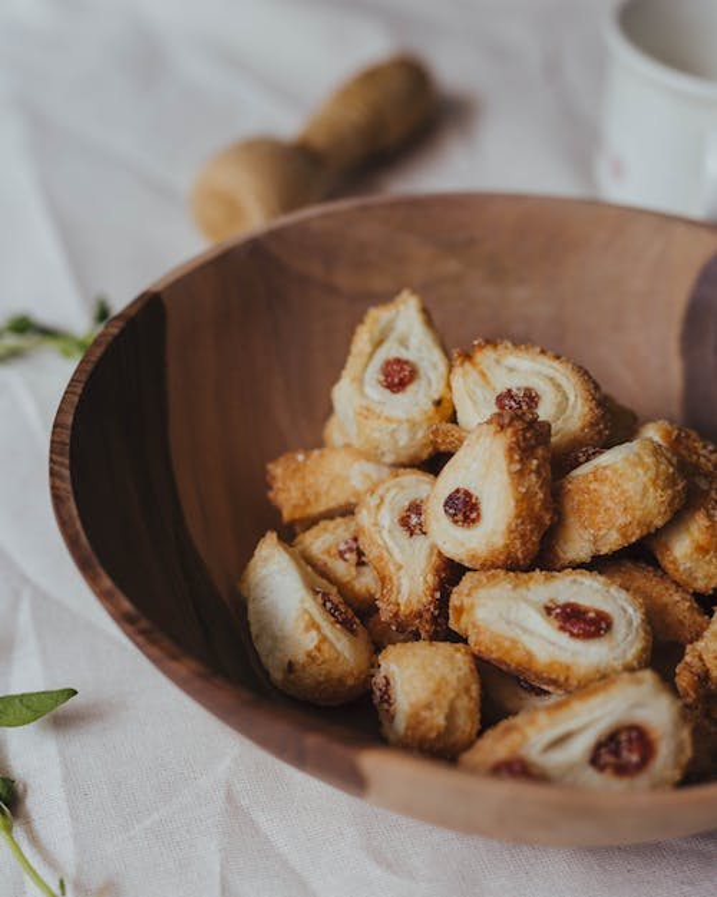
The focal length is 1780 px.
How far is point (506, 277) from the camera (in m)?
0.618
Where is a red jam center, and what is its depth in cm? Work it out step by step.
Location: (580, 619)
Endpoints: (544, 609), (611, 627)
Span in pixels = sqrt((611 - 544)**2 + (627 - 609)**2) = 69 px
Physical span ~ 1.8 cm
Distance = focal length * physical span / span in pixels = 1780 * 1.8 / 69 = 46.4 cm
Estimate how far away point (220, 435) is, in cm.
58.4
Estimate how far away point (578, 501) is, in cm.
49.2
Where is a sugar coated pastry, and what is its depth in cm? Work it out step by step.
Location: (594, 739)
Endpoints: (459, 759), (689, 725)
Span in pixels = sqrt((689 - 459)**2 + (759 - 725)**2) = 232 px
Physical span ~ 5.6 cm
Distance = focal length * physical span / span in pixels = 1780 * 5.6 / 232 = 43.0 cm
